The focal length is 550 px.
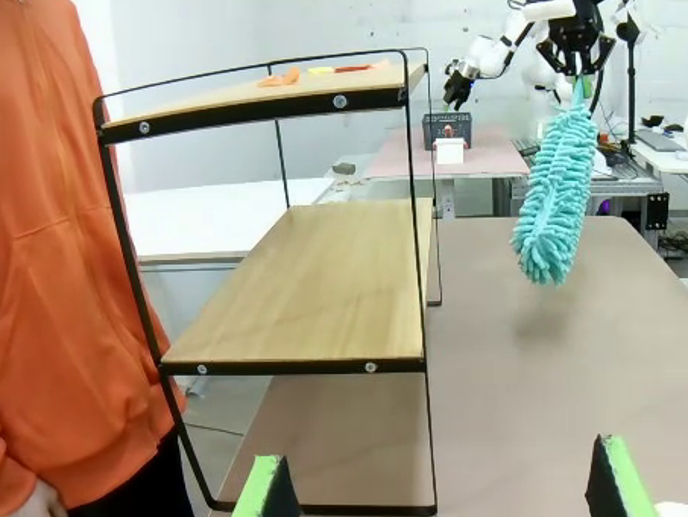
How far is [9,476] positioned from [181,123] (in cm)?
44.8

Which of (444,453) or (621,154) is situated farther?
(621,154)

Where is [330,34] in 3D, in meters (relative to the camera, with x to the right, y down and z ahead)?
(-0.114, -1.509, 3.507)

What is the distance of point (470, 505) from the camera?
428 millimetres

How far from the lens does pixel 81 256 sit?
23.83 inches

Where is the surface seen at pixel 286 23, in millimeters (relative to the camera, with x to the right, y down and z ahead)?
(-416, -1598, 3518)

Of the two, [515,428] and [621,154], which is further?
[621,154]

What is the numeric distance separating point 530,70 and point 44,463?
281.5 centimetres

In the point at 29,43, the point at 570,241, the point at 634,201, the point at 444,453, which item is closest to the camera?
the point at 444,453

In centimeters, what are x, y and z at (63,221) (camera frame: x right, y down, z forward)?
(-32.2, -4.6, 57.4)

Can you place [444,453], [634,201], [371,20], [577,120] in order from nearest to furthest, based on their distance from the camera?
[444,453]
[577,120]
[634,201]
[371,20]

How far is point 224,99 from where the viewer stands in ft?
1.067

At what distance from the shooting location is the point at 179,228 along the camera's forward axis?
4.284 feet

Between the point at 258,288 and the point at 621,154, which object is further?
the point at 621,154

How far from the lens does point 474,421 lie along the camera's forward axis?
0.534m

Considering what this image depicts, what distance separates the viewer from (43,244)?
0.543 m

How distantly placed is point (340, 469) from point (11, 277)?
0.394 m

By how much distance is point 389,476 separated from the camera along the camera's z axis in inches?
18.76

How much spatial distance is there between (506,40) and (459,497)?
188.1 cm

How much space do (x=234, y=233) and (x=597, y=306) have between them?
78.7 cm

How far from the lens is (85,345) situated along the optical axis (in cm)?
59.1

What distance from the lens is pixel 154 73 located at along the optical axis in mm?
2055

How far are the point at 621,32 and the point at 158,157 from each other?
2065 millimetres
